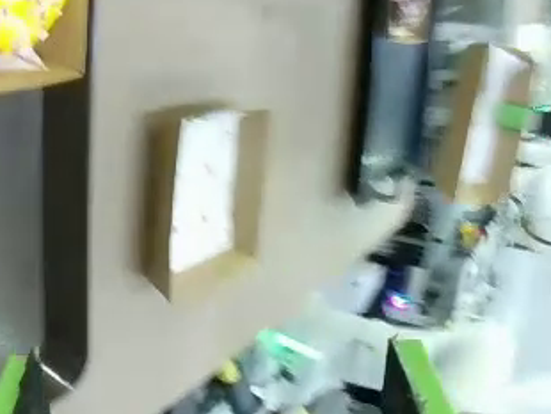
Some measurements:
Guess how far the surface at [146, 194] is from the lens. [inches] 18.5 inches
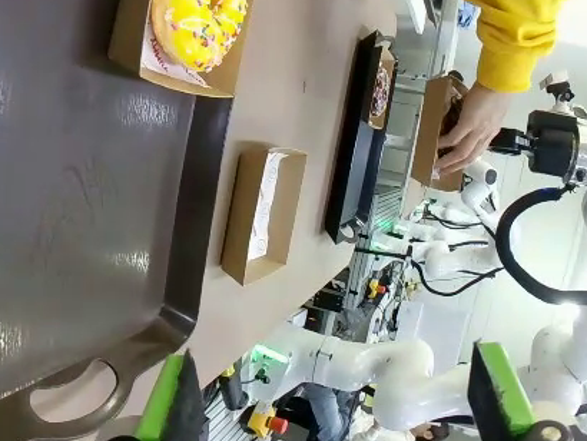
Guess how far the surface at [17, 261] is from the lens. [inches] 10.4 inches
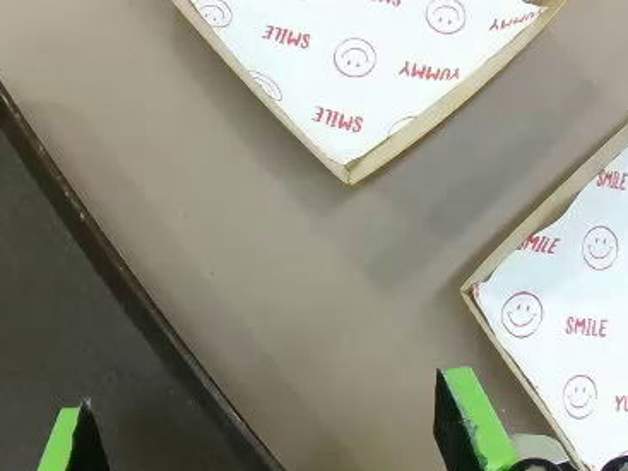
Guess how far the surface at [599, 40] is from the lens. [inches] 9.9 inches
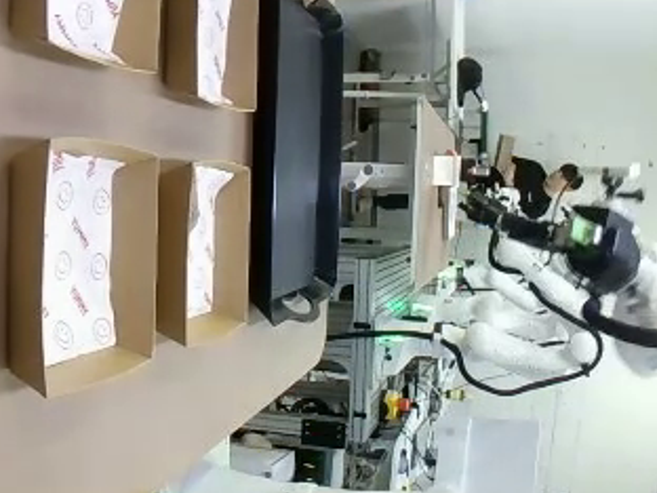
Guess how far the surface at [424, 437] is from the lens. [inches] 113.9 inches
